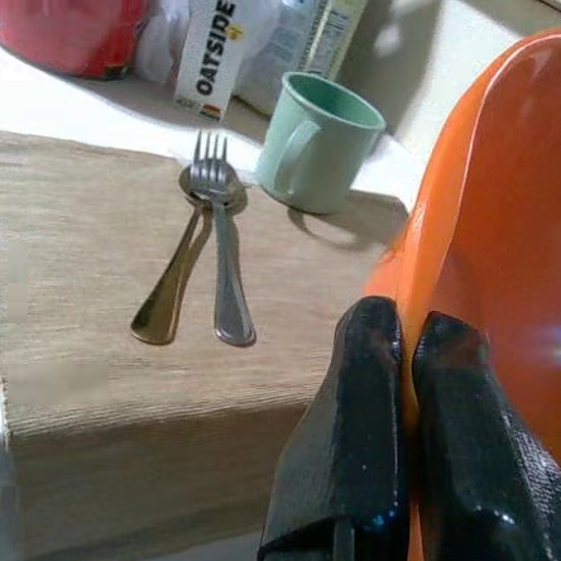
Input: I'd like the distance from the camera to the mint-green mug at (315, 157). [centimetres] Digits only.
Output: 37.1
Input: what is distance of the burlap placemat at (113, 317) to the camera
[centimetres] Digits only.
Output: 24.3
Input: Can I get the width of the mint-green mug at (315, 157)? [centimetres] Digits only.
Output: 7.4
